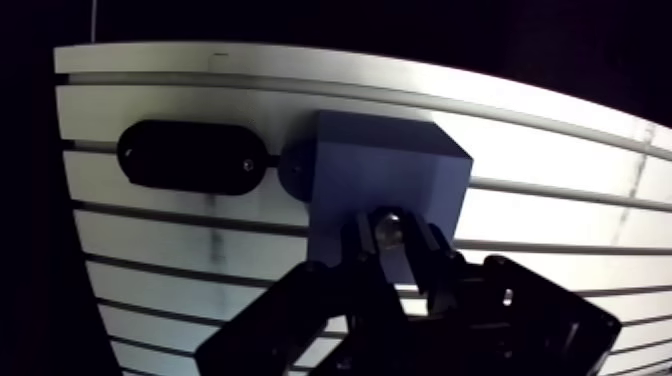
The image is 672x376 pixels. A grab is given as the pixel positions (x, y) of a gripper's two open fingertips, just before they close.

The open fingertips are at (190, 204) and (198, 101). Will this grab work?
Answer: Yes

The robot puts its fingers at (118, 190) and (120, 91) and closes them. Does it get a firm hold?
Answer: No

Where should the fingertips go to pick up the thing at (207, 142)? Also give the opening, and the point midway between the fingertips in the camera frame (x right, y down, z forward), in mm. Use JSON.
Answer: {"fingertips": [[191, 105], [193, 201]], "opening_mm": 67, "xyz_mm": [-85, -24, 241]}

